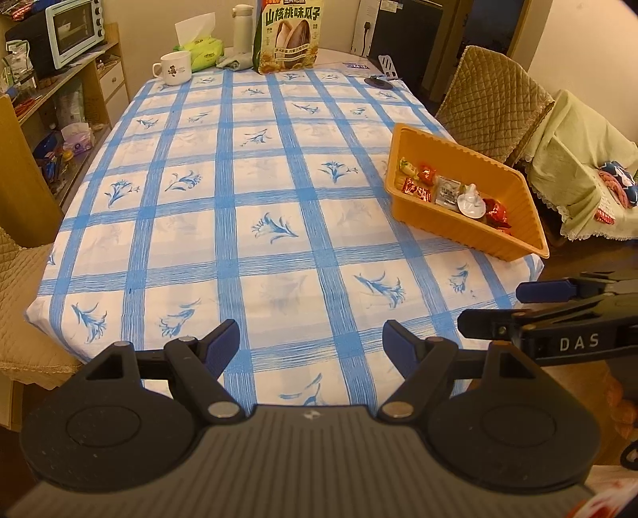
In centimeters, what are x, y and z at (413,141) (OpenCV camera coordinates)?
(18.4, -19.8, 48.6)

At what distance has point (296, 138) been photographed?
0.52 metres

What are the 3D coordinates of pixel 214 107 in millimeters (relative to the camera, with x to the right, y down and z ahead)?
(-213, -319, 580)

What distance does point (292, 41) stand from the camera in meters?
0.68

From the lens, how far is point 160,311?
29.8 cm

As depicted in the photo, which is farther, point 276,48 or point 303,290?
point 276,48

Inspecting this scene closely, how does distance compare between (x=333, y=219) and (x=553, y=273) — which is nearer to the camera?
(x=333, y=219)

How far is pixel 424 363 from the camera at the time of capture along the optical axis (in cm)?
7.9

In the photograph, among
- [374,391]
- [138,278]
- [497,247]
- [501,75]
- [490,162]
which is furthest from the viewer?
[501,75]

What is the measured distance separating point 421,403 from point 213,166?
465mm

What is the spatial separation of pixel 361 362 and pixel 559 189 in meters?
2.04

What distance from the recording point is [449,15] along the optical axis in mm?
1947

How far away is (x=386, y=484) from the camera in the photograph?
1.51 inches

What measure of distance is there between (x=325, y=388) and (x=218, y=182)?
0.33 m

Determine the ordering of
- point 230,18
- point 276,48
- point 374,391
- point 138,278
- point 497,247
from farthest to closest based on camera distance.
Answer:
point 230,18 → point 276,48 → point 497,247 → point 138,278 → point 374,391

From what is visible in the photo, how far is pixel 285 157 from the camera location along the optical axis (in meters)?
0.48

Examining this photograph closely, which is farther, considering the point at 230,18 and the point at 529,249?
the point at 230,18

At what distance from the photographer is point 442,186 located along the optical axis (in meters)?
0.45

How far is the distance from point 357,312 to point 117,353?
27.7 cm

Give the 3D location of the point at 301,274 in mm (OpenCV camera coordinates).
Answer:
(-12, 26, 349)

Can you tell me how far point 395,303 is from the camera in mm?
340

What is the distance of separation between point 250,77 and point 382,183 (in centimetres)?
51.1

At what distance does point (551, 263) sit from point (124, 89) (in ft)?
9.04
